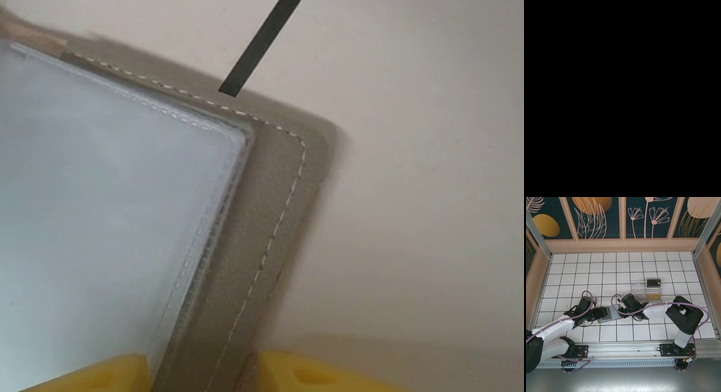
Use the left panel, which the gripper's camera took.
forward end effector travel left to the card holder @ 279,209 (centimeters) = 1.6
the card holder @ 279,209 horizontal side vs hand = right
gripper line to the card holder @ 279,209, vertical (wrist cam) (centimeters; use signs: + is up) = 2.6
